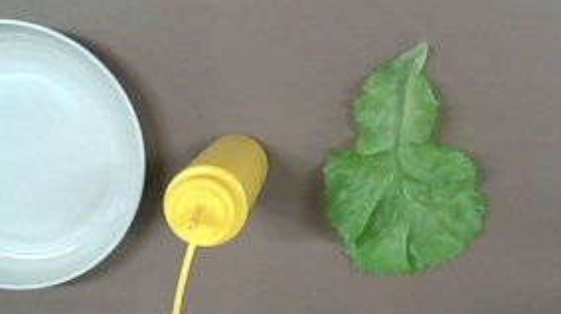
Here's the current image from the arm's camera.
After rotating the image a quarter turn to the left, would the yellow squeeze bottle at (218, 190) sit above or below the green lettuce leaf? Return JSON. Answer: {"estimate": "below"}
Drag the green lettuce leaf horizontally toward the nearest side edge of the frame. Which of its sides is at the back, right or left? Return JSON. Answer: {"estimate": "left"}
